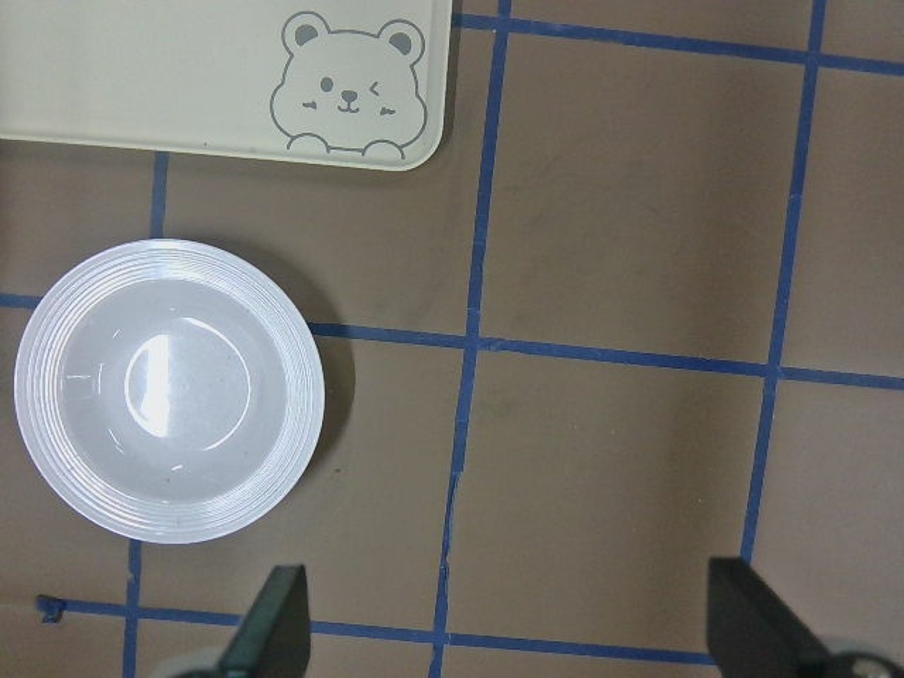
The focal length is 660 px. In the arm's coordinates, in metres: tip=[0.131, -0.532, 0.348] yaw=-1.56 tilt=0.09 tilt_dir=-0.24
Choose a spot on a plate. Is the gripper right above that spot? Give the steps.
Plate: at (171, 373)
Where the gripper would land: (462, 403)
Offset right in the image ≈ -0.221 m
Offset up in the image ≈ 0.030 m
Image right, in the arm's axes = (cos(yaw), sin(yaw)) = (cos(-1.56), sin(-1.56)) = (0.011, -1.000)
Image up, in the arm's axes = (-sin(yaw), cos(yaw)) = (1.000, 0.011)
Move = offset right × image right + offset up × image up = -0.221 × (0.011, -1.000) + 0.030 × (1.000, 0.011) = (0.028, 0.221) m
New position = tip + move = (0.131, -0.532) + (0.028, 0.221) = (0.159, -0.311) m
Length of the move = √(0.028² + 0.221²) = 0.223 m
Lined up (within 0.02 m)? 0.223 ≥ 0.02, so no
